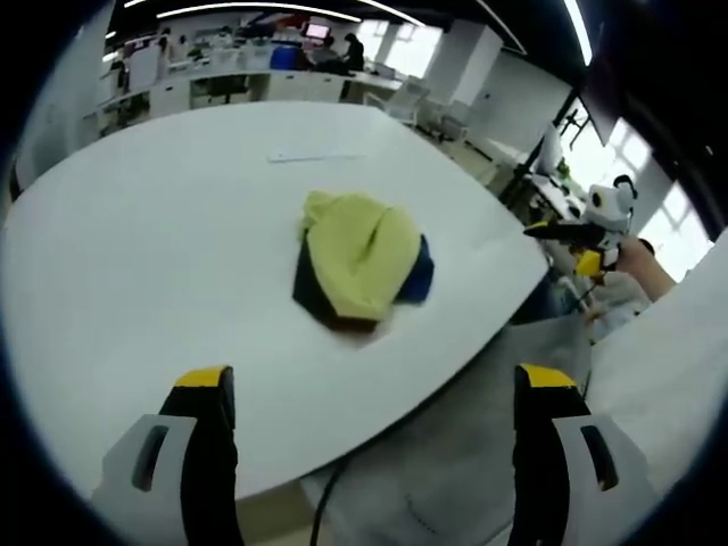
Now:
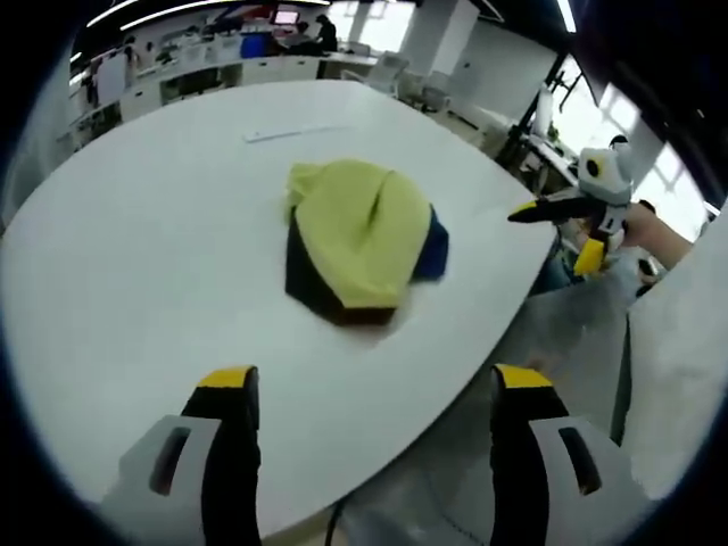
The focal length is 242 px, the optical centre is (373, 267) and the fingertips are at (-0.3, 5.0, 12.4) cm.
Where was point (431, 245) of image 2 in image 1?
[417, 273]
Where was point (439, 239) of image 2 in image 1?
[425, 269]
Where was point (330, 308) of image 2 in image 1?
[327, 315]
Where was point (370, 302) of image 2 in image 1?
[359, 313]
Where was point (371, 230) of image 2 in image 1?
[367, 257]
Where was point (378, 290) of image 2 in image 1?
[366, 305]
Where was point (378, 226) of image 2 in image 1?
[372, 254]
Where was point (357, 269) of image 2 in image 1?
[352, 287]
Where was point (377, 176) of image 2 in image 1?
[377, 212]
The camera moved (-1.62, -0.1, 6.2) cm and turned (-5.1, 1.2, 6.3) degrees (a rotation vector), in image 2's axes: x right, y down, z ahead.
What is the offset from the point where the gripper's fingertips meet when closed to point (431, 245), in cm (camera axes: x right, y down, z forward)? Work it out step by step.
Match in image 1: (417, 273)
Lens distortion: small
With the camera's turn undone = (417, 273) rotated by (5.1, -1.2, -6.3) degrees = (411, 247)
Parallax in x = 411 − 431 = -20 px
Pixels from centre = 411 − 373 = 38 px
Depth = (focal length × move right − pixels from centre × move ahead) ÷ parallax = (242 × (-1.62) − 38 × 6.2) ÷ (-20) = (-392.04 − 235.6) ÷ (-20) = -627.64 ÷ (-20) = 31.4 cm
Right of the camera ≈ 7.7 cm
Down from the camera ≈ -2.9 cm
Offset = (right, down, depth) − fingertips = (7.7, -2.9, 31.4) − (-0.3, 5.0, 12.4) = (8.0, -7.9, 19.0) cm
Is that point where the fingertips would close? no
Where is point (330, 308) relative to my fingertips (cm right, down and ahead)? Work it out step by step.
Match in image 1: (327, 315)
Lens distortion: too large to triangulate
Estimated depth ≈ 25.5 cm
Right of the camera = (x − centre x) × depth ÷ focal length = (330 − 373) × 25.5 ÷ 242 = -4.5 cm
Down from the camera = (y − centre y) × depth ÷ focal length = (308 − 267) × 25.5 ÷ 242 = 4.3 cm
Offset = (right, down, depth) − fingertips = (-4.5, 4.3, 25.5) − (-0.3, 5.0, 12.4) = (-4.2, -0.7, 13.1) cm
Is that point where the fingertips would close? no
